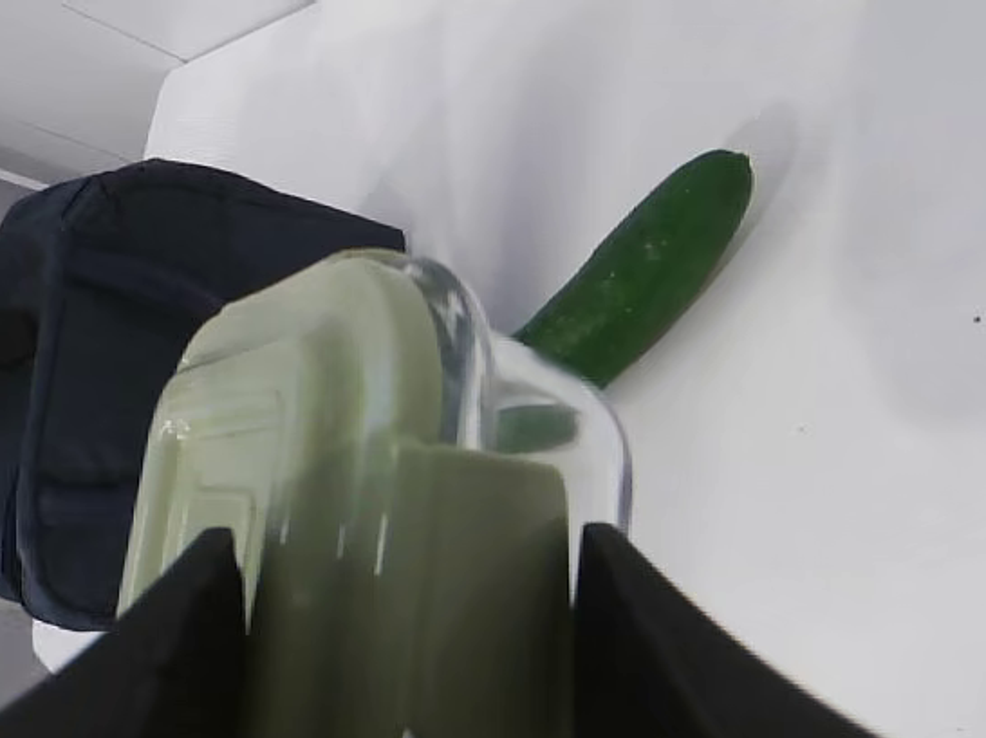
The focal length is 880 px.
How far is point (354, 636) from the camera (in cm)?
10.6
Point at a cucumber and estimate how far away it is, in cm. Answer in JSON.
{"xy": [651, 269], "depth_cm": 34.2}
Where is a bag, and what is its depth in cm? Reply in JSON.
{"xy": [121, 260], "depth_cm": 41.7}
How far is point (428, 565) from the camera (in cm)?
10.4
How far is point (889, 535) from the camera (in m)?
0.294
